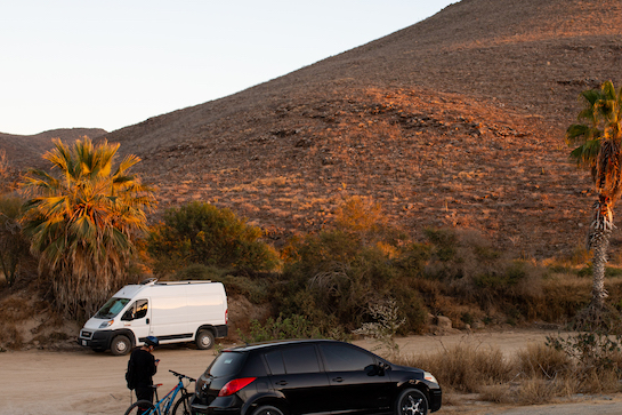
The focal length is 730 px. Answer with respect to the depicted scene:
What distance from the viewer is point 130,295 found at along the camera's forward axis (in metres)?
23.3

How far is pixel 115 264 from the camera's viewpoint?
25.5 m

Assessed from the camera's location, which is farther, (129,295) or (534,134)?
(534,134)

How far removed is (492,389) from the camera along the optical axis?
46.6ft

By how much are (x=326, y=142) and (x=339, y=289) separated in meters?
32.1

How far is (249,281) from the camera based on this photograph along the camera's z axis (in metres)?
28.2

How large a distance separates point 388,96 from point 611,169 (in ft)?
129

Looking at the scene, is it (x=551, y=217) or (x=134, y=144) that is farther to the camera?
(x=134, y=144)

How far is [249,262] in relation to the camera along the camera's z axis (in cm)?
3036

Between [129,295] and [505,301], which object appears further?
[505,301]

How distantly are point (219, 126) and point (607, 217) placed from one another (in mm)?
45651

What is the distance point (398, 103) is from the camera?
207ft

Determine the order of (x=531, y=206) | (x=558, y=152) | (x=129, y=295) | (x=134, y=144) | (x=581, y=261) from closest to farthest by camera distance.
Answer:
(x=129, y=295) → (x=581, y=261) → (x=531, y=206) → (x=558, y=152) → (x=134, y=144)

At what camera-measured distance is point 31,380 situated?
1851 centimetres

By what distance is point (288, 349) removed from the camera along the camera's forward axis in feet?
38.0

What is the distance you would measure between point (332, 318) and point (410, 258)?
5615 millimetres

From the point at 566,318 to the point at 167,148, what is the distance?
43267 mm

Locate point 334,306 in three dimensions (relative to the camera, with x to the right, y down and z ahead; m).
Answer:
(0.91, 3.78, 27.76)

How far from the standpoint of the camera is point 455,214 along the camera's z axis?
44485mm

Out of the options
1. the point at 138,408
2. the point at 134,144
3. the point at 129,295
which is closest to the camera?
the point at 138,408

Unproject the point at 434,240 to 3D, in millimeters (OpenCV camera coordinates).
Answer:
(5711, 1533, 33745)

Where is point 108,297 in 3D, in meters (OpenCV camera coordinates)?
(-6.93, 3.11, 25.44)

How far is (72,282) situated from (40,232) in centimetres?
200
